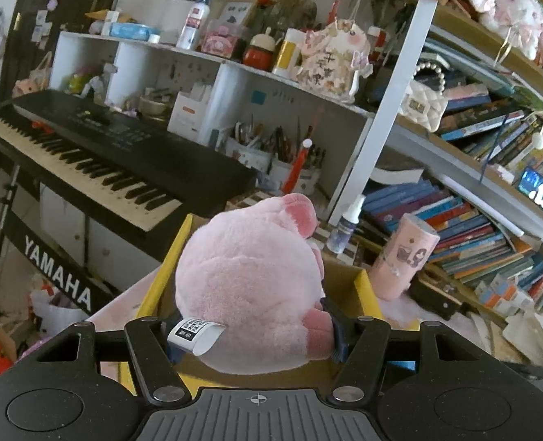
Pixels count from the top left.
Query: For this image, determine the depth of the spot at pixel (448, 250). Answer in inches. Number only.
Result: 26.9
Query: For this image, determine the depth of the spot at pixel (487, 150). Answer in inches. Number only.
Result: 22.8
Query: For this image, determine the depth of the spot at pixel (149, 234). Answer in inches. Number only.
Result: 18.4
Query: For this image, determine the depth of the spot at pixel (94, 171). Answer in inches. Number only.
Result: 21.8
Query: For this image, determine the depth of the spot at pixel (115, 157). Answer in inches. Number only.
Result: 23.9
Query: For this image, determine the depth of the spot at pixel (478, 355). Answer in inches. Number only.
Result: 2.6
